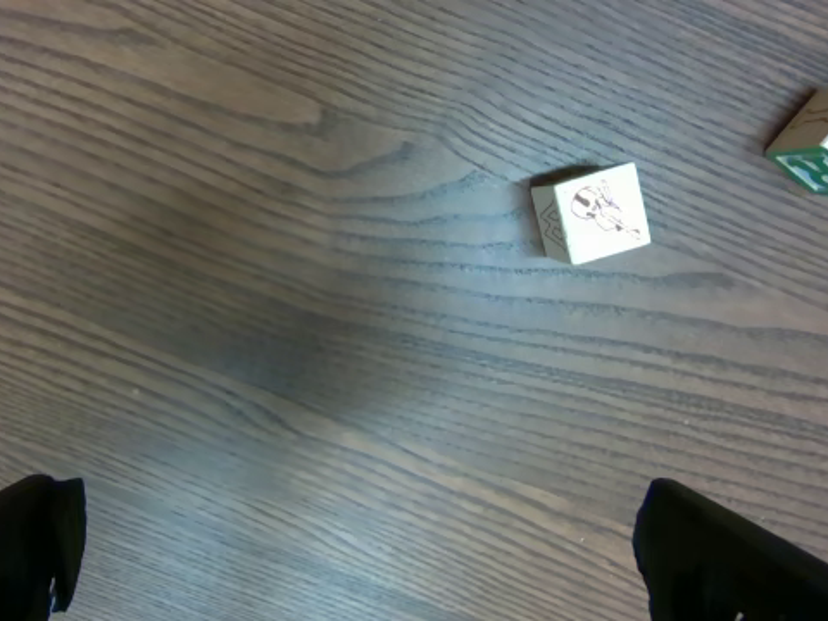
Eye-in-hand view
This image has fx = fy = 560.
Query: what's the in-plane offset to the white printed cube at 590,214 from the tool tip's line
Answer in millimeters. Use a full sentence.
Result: In the plane at right angles to the fingers, the tool must move to align with the white printed cube at 590,214 by 92 mm right and 15 mm up.
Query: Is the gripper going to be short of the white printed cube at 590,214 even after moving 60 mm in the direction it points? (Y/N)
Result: Y
